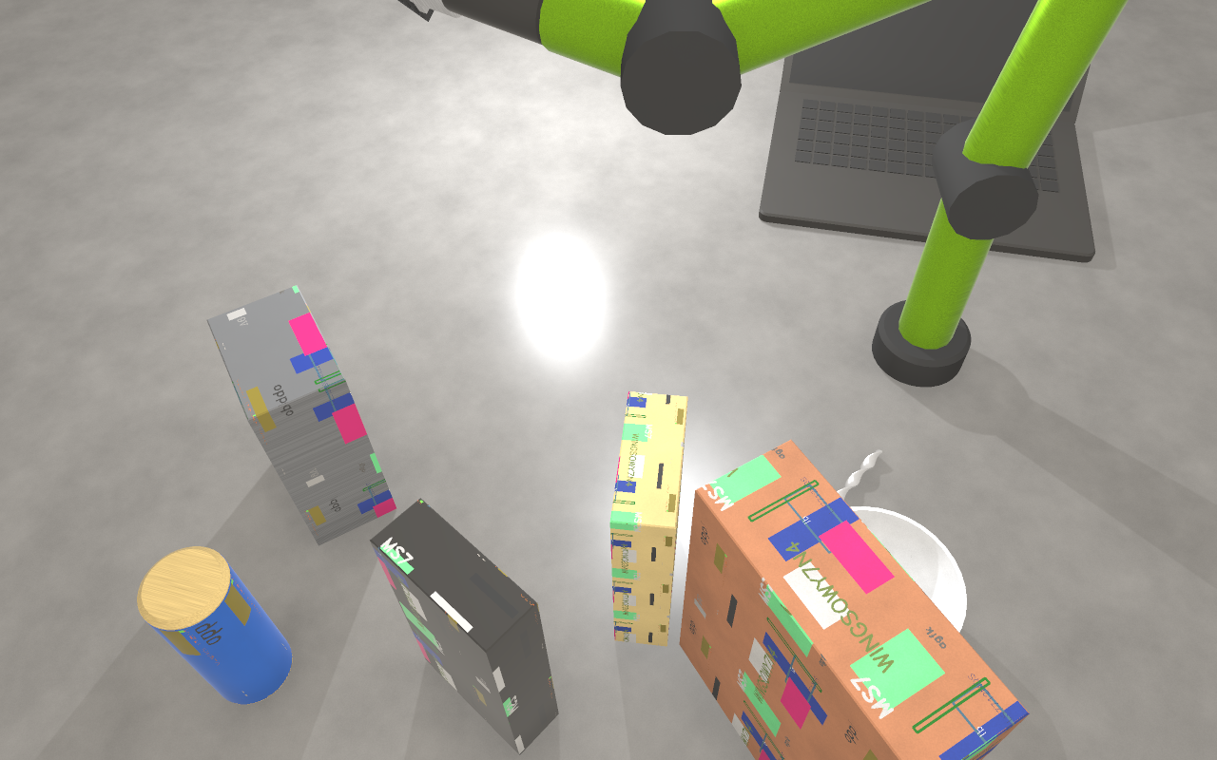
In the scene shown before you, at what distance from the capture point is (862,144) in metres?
0.96

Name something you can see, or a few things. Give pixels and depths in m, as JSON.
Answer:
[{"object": "can", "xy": [215, 624], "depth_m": 0.533}]

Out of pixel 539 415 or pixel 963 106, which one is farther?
pixel 963 106

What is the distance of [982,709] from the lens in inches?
15.90

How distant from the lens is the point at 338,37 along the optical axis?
3.740 feet

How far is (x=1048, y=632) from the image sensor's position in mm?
641

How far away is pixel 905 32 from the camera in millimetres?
987

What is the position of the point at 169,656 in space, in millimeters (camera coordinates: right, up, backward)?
(-311, -196, -643)

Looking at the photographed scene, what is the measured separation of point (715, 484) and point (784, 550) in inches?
1.97

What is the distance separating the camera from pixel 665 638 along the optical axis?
0.63m

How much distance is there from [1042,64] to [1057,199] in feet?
1.30

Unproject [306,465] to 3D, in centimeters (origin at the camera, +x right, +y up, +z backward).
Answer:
(-20.7, -5.9, -62.4)

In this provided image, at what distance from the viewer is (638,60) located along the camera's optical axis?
17.04 inches

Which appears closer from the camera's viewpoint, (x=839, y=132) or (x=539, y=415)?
(x=539, y=415)

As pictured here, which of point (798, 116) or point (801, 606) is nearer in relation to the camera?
point (801, 606)

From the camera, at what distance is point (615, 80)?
1.07 meters

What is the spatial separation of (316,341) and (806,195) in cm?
52.9

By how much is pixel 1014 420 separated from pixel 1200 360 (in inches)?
7.38
